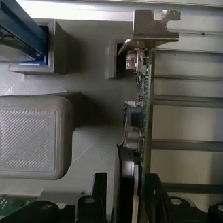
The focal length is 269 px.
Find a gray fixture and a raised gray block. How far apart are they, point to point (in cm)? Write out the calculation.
Gray fixture: at (92, 75), depth ≈ 22.8 cm
Raised gray block: at (27, 137), depth ≈ 9.0 cm
Difference in the image plane ≈ 3.9 cm
Depth difference = 22.8 - 9.0 = 13.8 cm
Distance = √(difference in the image plane² + depth difference²) = √(3.9² + 13.8²) = 14.3 cm
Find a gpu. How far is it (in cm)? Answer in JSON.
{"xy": [137, 117], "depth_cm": 16.0}
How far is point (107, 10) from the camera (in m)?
0.23
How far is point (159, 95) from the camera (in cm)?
23.8
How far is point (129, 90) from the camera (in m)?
0.23
